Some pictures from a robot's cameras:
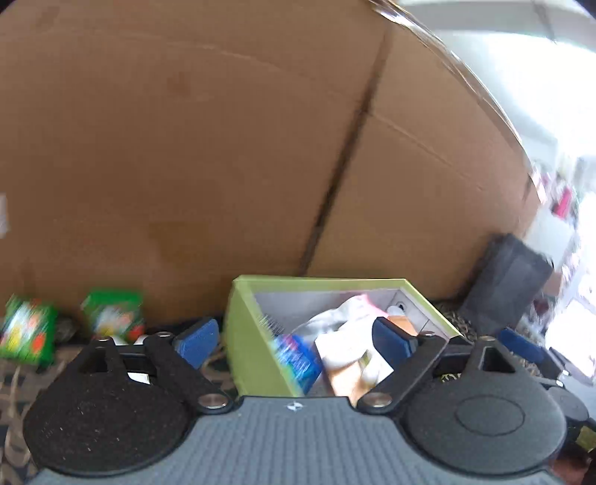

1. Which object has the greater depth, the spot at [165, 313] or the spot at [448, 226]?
spot at [448, 226]
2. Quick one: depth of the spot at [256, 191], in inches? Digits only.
11.1
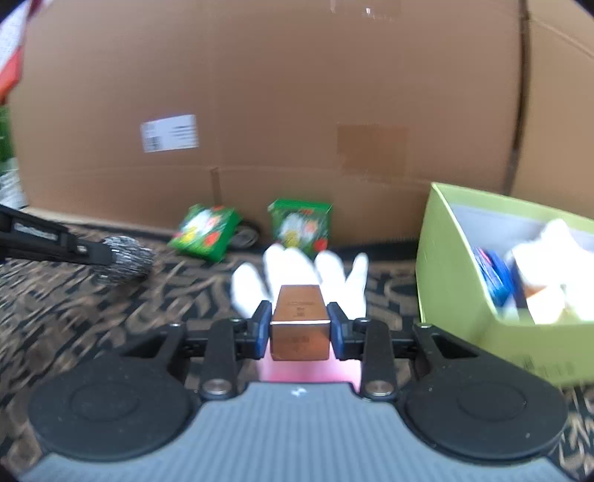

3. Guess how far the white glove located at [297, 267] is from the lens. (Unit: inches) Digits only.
10.2
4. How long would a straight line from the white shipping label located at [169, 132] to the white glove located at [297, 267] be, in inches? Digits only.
8.5
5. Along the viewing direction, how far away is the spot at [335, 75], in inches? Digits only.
8.9
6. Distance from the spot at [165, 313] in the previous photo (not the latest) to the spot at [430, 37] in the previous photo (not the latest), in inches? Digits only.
19.6
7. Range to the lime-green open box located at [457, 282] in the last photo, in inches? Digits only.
5.8
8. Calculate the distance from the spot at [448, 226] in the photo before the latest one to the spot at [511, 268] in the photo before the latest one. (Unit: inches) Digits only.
8.9
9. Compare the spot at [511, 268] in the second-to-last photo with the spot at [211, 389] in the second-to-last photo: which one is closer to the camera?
spot at [211, 389] in the second-to-last photo
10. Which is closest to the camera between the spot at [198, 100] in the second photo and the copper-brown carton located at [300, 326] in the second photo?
copper-brown carton located at [300, 326] in the second photo
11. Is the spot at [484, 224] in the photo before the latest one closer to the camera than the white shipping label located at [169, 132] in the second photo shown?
no
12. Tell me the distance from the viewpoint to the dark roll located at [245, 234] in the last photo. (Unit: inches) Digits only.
12.4
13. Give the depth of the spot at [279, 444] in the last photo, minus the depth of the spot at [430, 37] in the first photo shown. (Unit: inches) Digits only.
-8.5
